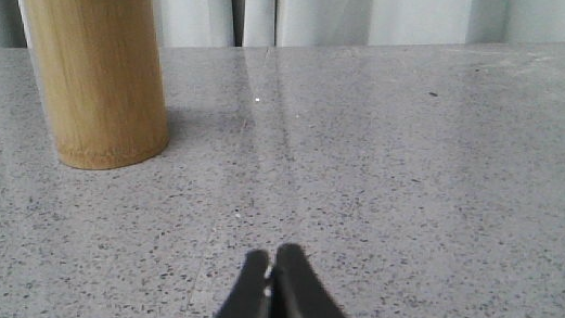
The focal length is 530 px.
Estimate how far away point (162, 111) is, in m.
0.389
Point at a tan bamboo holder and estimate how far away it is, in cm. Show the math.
Pixel: (92, 21)
Edge pixels: (40, 72), (157, 56)
Span in pixels = sqrt((157 - 40)^2 + (72 - 56)^2) = 118 px
Real span: about 7.5 cm
Distance from the camera = focal length * real span / span in pixels = 530 * 7.5 / 118 = 33.7 cm
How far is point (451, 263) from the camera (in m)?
0.264
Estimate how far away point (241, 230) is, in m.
0.296
